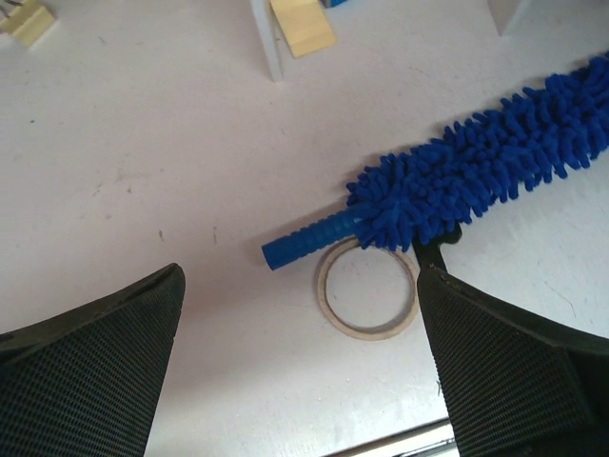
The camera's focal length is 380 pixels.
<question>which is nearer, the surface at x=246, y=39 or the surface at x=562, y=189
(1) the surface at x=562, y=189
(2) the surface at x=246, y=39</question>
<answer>(1)</answer>
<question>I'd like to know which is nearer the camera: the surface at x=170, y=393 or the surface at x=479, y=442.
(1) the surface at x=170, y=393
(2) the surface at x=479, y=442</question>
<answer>(2)</answer>
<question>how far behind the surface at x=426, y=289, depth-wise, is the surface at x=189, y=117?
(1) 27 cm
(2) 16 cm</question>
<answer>(1)</answer>
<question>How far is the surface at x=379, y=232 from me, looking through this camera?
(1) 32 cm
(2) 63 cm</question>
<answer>(1)</answer>
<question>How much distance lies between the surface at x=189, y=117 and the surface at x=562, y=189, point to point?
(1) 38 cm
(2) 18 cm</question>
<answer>(1)</answer>
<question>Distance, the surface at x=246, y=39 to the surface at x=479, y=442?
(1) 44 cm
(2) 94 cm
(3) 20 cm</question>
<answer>(1)</answer>
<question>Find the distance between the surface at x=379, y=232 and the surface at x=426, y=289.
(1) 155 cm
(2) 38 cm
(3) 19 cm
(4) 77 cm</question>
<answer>(3)</answer>
